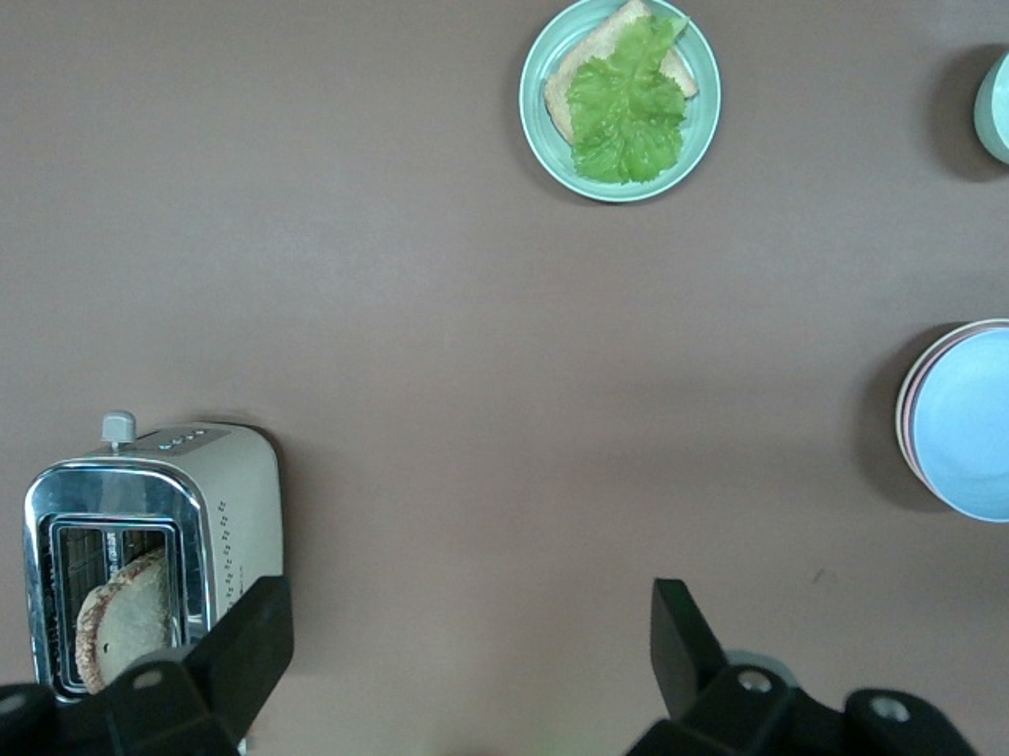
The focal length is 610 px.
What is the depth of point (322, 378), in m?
0.66
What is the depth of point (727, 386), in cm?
65.9
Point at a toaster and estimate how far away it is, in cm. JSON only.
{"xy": [191, 489], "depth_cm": 49.6}
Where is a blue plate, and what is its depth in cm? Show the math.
Location: (962, 408)
Endpoints: (960, 342), (960, 509)
Size in the image = 509 - 342 = 167 px
True size: about 17.5 cm
Distance = focal length * true size / size in the image = 610 * 17.5 / 167 = 63.9 cm
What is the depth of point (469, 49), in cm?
61.4
